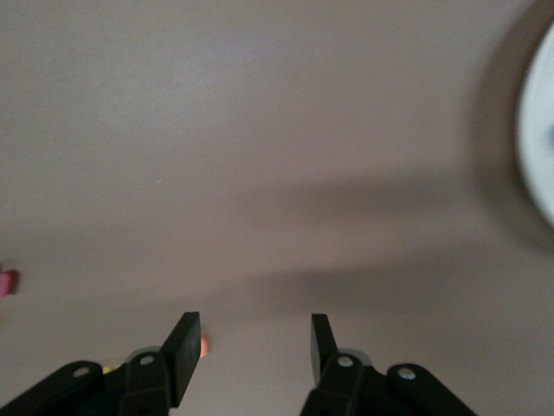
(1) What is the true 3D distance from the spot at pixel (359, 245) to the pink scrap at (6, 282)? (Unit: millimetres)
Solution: 268
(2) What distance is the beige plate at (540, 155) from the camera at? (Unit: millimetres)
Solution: 217
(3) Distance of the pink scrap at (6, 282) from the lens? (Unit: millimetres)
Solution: 252
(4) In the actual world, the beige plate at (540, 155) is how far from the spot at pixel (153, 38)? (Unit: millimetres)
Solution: 266
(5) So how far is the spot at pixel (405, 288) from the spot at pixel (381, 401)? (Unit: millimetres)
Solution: 163
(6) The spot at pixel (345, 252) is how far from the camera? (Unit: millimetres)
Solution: 248
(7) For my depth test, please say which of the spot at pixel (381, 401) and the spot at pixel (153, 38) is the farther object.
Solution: spot at pixel (153, 38)
